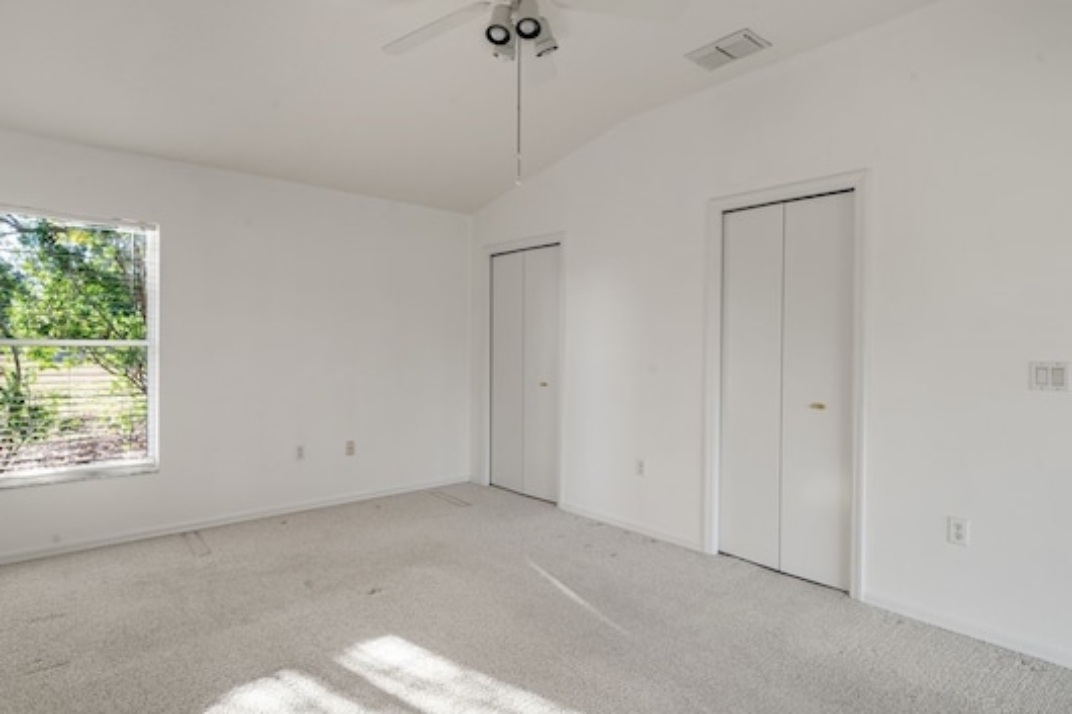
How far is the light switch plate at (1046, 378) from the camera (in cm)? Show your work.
Endpoints: (1028, 376), (1068, 376)
True span ≈ 16.7 cm
Span in the image = 1068 − 1028 = 40 px
Focal length ≈ 600 px
Distance = focal length × true span / span in the image = 600 × 16.7 / 40 = 250.5 cm
